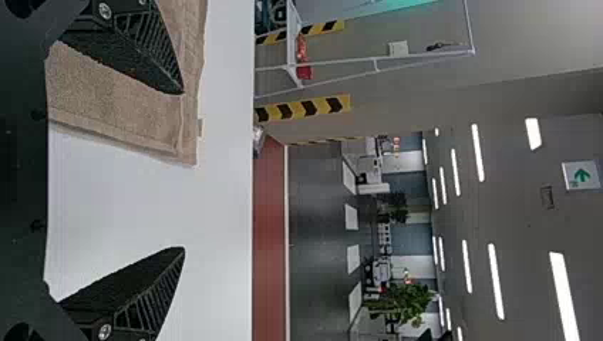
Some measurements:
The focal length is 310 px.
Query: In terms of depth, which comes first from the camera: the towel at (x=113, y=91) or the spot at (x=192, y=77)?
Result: the towel at (x=113, y=91)
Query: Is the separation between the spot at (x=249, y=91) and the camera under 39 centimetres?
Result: no
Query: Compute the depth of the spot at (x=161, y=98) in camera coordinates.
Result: around 34.5 centimetres
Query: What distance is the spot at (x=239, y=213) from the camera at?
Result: around 51.9 centimetres
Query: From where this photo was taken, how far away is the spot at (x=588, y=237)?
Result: around 274.6 centimetres
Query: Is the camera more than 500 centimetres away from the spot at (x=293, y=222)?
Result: no
